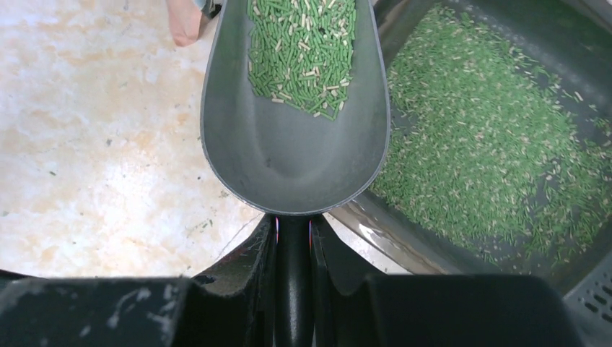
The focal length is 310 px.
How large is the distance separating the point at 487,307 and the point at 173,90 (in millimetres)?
356

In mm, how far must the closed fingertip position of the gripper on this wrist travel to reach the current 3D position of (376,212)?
171

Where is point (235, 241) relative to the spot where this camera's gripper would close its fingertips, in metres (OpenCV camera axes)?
(-0.074, 0.052, 0.194)

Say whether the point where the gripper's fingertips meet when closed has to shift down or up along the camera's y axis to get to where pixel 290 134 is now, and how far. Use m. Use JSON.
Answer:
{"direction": "up", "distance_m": 0.040}

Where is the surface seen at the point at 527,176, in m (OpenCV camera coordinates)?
(0.237, 0.000, 0.332)

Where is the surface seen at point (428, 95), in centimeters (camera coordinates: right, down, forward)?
(12.7, -8.4, 32.3)

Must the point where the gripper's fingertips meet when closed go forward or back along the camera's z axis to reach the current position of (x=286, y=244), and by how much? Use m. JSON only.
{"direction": "back", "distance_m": 0.027}

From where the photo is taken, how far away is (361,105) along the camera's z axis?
0.467 feet

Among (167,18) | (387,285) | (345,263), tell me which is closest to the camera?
(387,285)

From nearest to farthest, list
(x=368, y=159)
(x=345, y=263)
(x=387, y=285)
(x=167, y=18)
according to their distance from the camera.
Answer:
(x=387, y=285)
(x=345, y=263)
(x=368, y=159)
(x=167, y=18)

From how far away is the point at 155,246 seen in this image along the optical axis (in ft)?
1.12

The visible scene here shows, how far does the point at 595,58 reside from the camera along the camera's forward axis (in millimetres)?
298

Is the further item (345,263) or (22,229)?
(22,229)

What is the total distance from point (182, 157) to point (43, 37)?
7.62 inches

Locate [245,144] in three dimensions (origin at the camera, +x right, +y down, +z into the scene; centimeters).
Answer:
(-2.9, -1.4, 14.6)

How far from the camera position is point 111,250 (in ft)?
1.13

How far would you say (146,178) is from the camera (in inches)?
13.30

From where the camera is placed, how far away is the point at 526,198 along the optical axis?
1.093 ft

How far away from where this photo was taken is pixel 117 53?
0.33 metres

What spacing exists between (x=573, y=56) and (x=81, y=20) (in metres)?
0.51

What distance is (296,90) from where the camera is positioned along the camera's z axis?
14.8 cm

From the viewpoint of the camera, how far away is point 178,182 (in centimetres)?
33.8

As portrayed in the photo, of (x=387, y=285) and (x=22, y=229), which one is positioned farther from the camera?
(x=22, y=229)

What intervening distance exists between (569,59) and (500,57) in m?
0.07

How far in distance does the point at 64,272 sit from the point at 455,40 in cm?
49.4

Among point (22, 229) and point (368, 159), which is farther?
point (22, 229)

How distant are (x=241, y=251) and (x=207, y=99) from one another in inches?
2.77
